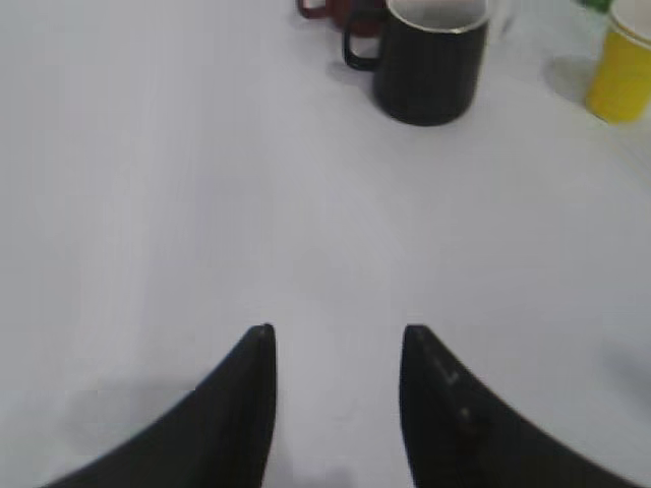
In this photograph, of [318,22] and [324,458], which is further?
[318,22]

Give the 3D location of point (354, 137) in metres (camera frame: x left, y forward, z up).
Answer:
(-0.024, 0.417, 0.074)

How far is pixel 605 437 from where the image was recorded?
0.893 feet

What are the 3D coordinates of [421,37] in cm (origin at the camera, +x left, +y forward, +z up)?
(-7.1, 37.2, 14.0)

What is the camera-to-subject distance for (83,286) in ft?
1.06

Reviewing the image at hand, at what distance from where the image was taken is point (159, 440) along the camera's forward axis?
71 mm

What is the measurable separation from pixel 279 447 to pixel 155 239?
16.5cm

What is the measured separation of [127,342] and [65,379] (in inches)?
1.46

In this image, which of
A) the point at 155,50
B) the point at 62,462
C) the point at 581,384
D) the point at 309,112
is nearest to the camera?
the point at 62,462

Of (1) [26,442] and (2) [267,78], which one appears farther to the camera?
(2) [267,78]

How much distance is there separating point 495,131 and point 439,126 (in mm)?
47

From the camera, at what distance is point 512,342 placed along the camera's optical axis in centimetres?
30.6

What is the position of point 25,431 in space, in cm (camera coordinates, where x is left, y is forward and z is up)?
(16.0, 26.9, -10.9)

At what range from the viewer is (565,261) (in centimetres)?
34.2

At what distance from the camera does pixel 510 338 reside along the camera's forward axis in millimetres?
307

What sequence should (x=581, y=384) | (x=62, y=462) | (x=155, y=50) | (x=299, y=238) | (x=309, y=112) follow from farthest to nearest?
(x=155, y=50), (x=309, y=112), (x=299, y=238), (x=581, y=384), (x=62, y=462)

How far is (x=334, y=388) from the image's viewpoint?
0.29m

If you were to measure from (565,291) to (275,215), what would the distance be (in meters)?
0.20

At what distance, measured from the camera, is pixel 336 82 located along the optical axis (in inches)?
18.23

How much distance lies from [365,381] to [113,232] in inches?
7.94

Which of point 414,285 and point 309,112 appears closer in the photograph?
point 414,285

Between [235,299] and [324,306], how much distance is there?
0.06m

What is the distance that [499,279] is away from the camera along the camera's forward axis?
33.3cm
